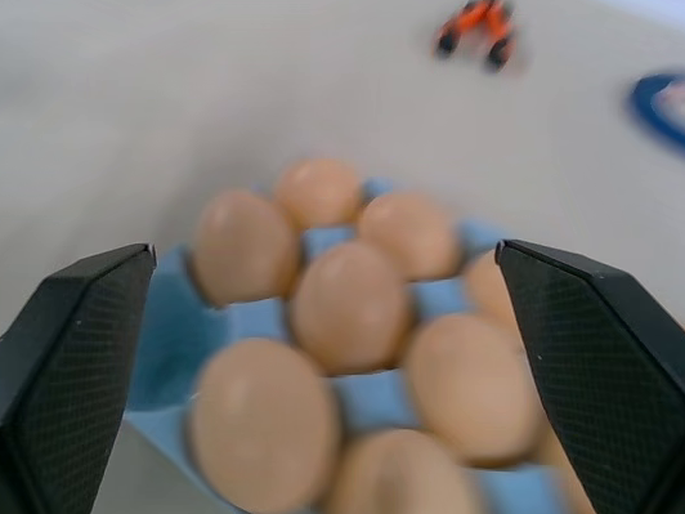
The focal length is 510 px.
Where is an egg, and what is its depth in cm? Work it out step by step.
Position in the image: (265, 429)
Edge pixels: (192, 412), (339, 444)
Span in pixels = √((339 − 192)² + (444 − 412)²) = 150 px
Actual span ≈ 3.9 cm
Depth = focal length × actual span / span in pixels = 510 × 3.9 / 150 = 13.3 cm
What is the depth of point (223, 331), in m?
0.17
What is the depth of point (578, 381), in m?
0.07
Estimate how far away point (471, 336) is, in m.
0.15
